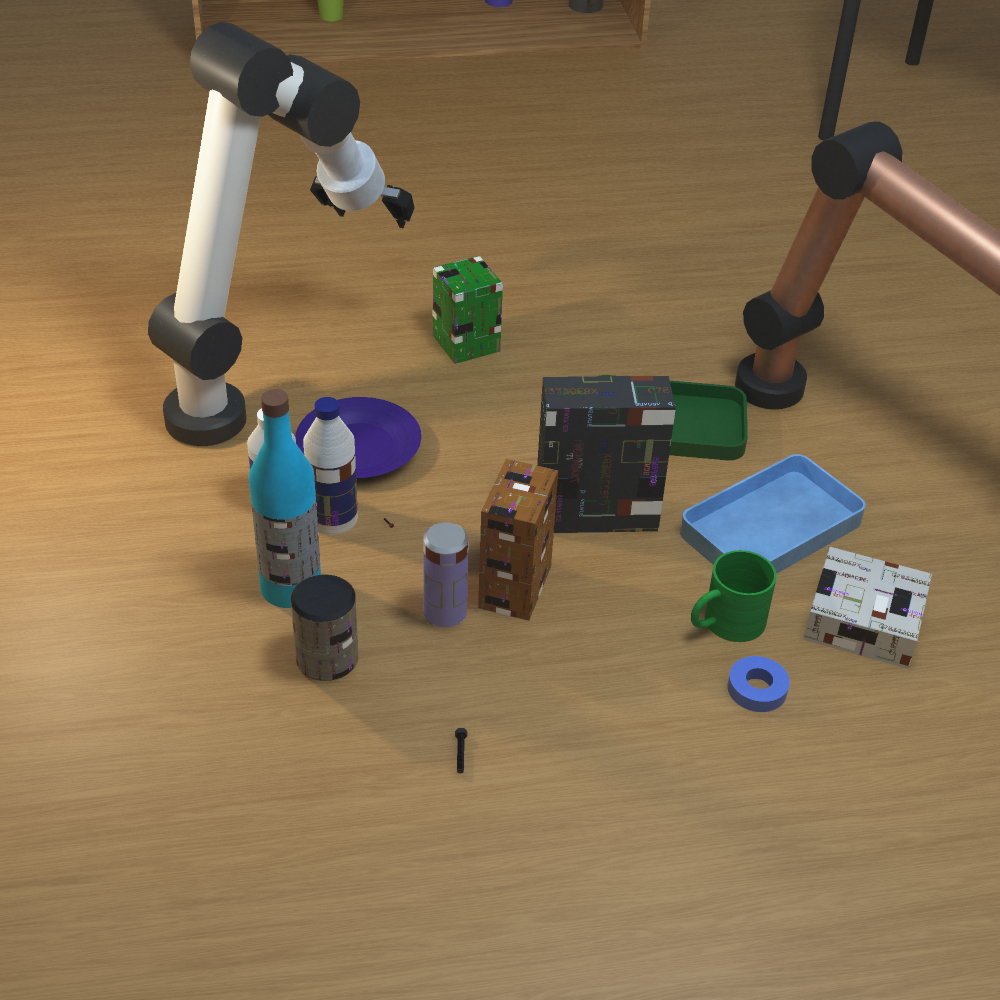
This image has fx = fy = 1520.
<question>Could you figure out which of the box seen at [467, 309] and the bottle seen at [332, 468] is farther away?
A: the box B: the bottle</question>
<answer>A</answer>
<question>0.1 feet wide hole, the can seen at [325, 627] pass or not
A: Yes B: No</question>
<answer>B</answer>
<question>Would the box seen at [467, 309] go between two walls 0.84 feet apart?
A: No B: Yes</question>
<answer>B</answer>
